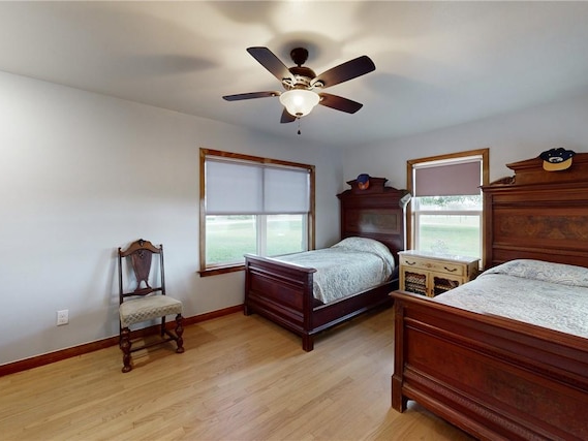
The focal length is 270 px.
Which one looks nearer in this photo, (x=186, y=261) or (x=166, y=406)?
(x=166, y=406)

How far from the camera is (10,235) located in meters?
2.33

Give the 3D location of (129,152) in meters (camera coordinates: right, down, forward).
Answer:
(-1.71, -0.71, 2.87)

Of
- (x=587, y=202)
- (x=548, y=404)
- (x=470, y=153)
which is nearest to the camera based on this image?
(x=548, y=404)

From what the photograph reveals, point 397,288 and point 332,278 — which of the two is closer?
point 332,278

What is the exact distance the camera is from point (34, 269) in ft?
7.94

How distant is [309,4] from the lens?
1.48 meters

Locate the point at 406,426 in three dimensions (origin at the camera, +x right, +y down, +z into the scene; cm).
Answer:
(72, 130, 168)

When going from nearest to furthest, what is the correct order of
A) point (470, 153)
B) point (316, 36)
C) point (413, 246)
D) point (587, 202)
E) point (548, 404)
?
point (548, 404)
point (316, 36)
point (587, 202)
point (470, 153)
point (413, 246)

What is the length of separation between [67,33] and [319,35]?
163cm

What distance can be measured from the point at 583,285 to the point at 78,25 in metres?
4.18

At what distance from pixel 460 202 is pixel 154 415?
3.89 meters

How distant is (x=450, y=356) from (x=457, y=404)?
26 cm

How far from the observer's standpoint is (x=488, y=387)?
1.42 m

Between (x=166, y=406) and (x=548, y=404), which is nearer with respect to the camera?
(x=548, y=404)

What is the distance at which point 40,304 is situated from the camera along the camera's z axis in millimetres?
2443

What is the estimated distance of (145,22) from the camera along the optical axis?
1657 mm

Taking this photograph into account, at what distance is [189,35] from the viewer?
177 centimetres

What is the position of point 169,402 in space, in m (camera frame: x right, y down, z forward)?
(-0.88, 1.29, 1.94)

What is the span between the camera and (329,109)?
299 centimetres

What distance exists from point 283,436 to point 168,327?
6.58 ft

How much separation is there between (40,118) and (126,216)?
107cm

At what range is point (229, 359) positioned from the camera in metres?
2.47
